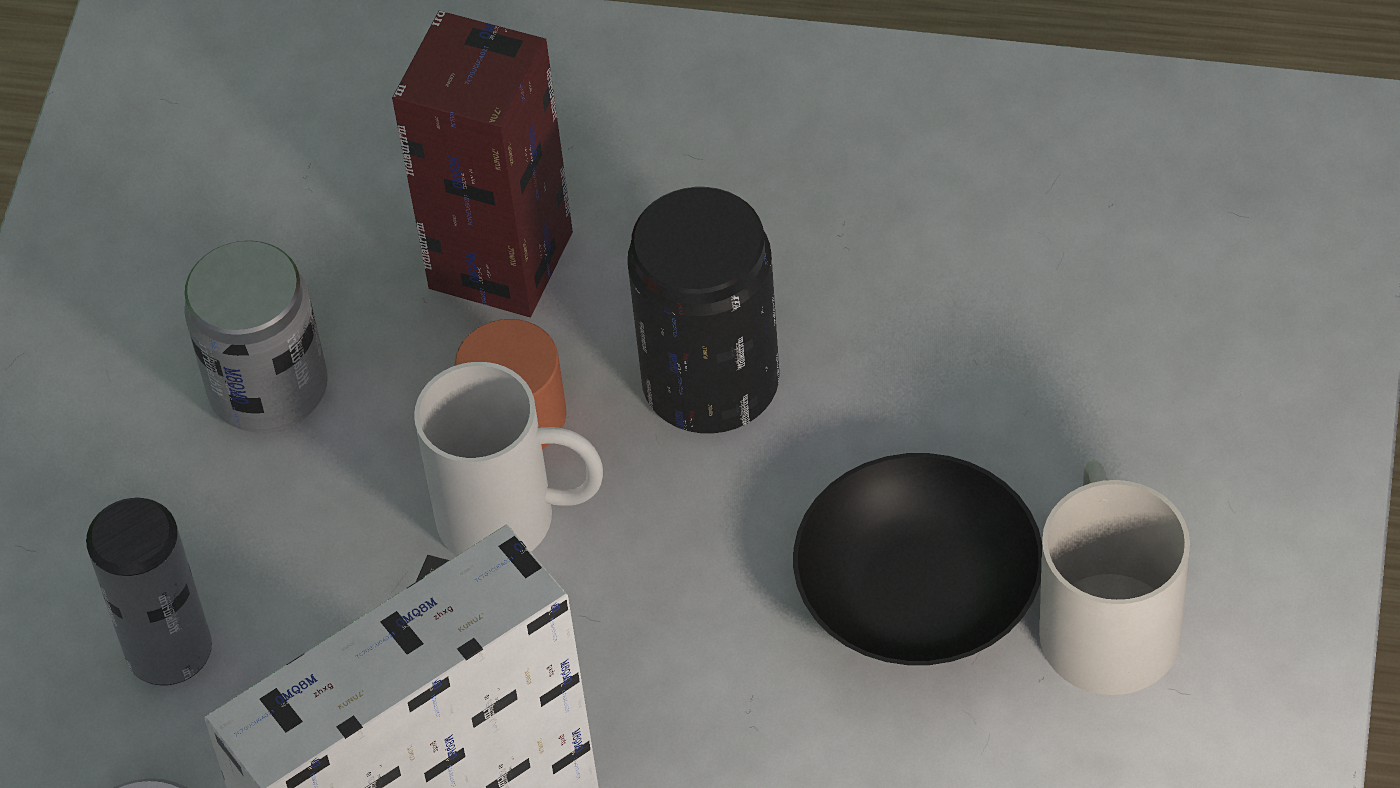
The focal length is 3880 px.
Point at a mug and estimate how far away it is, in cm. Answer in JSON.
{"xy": [1114, 563], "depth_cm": 233.1}
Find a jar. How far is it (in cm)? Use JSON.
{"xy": [255, 336], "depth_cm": 235.3}
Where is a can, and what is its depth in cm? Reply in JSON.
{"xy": [149, 590], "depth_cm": 224.7}
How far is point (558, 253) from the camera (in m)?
2.50
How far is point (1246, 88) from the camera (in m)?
2.55
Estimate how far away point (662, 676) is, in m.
2.32
